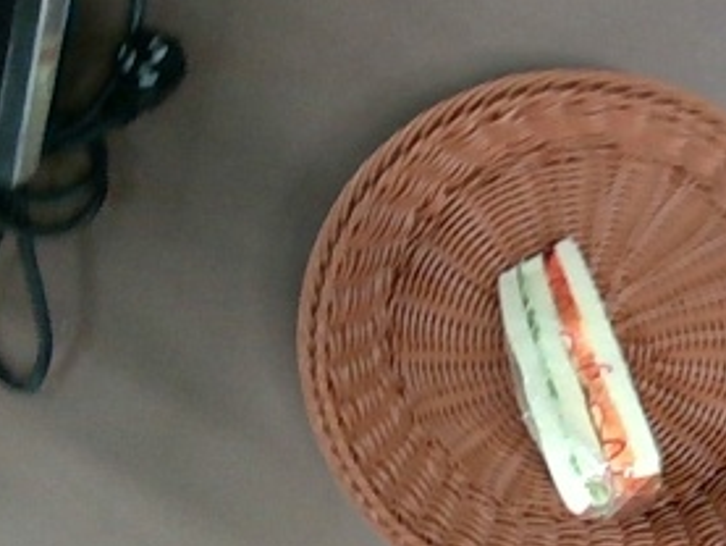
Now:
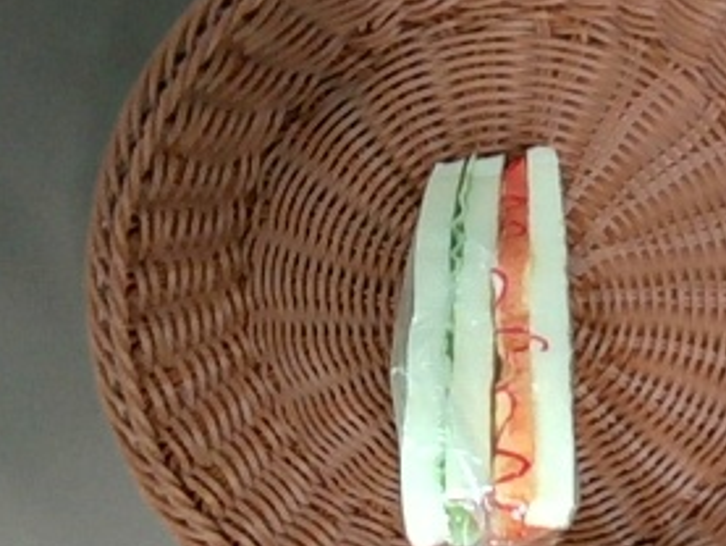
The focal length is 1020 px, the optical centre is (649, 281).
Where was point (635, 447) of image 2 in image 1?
[692, 410]
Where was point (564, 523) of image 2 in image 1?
[658, 470]
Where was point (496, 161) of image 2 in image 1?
[537, 259]
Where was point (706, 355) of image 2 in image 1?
[716, 335]
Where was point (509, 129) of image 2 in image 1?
[538, 234]
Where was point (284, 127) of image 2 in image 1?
[394, 283]
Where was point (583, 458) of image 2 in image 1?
[659, 429]
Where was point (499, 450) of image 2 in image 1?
[604, 440]
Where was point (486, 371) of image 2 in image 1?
[579, 396]
